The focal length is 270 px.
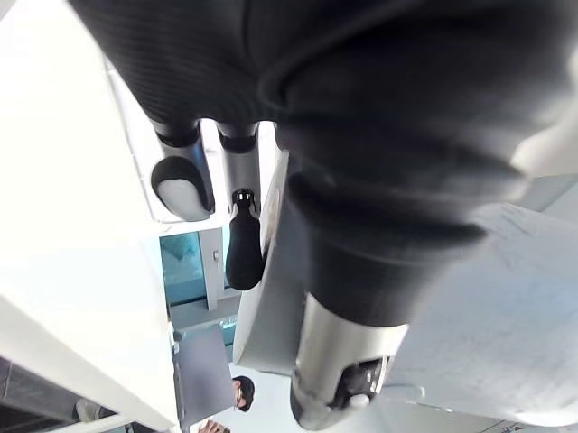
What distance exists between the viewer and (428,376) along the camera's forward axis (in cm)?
11.2

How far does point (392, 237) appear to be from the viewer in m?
0.06

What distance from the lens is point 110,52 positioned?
68 millimetres

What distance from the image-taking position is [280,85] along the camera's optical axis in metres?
0.06

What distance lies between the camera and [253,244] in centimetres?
12.2

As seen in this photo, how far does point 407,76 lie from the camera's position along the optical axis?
0.166 ft

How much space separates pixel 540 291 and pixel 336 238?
0.306ft

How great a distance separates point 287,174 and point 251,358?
0.09 metres

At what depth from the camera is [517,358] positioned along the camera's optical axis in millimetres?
110

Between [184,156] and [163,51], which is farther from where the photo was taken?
[184,156]

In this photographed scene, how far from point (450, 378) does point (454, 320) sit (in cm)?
3.1

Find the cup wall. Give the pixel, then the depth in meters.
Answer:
(507,315), 0.103 meters

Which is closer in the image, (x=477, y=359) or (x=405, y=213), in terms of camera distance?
(x=405, y=213)

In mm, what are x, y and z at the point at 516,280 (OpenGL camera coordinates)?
(80, -22, -101)

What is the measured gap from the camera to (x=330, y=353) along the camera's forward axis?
0.277ft

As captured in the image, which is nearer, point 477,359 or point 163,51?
point 163,51

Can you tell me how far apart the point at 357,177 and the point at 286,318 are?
0.07 metres

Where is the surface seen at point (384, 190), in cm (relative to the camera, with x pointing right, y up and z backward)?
(1.9, 0.6, -6.0)
